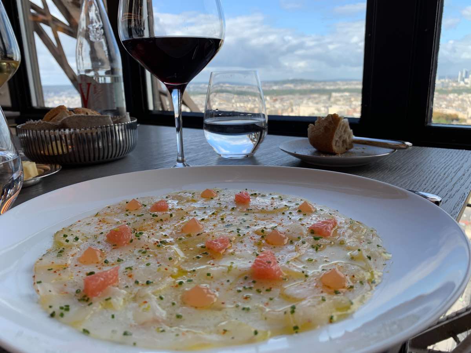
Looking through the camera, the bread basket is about 72.3 cm away.
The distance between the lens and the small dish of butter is 66.1 cm.
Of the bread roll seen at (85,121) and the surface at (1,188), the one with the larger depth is the bread roll seen at (85,121).
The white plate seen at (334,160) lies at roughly 68.3 cm from the camera.
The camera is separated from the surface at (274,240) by 49.7 cm.
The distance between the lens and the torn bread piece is 73.5 cm.
